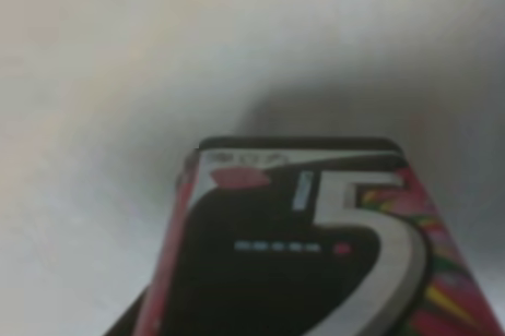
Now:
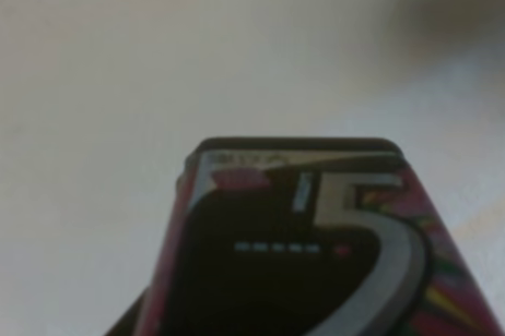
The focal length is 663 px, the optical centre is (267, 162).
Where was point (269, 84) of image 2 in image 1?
out of view
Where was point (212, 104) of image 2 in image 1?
out of view
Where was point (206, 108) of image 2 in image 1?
out of view
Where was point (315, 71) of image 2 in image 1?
out of view
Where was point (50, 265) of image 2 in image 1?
out of view
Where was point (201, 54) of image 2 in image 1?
out of view
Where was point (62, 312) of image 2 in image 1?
out of view
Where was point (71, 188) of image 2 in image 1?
out of view
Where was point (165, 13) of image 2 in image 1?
out of view
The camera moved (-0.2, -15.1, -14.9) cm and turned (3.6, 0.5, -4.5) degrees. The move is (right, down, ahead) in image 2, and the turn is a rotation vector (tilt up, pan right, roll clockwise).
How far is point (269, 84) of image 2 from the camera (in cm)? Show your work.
In image 1: out of view, so can't triangulate
Depth by eye ~ 22.8 cm
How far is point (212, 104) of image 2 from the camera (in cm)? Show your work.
In image 1: out of view, so can't triangulate
Depth by eye ~ 23.1 cm
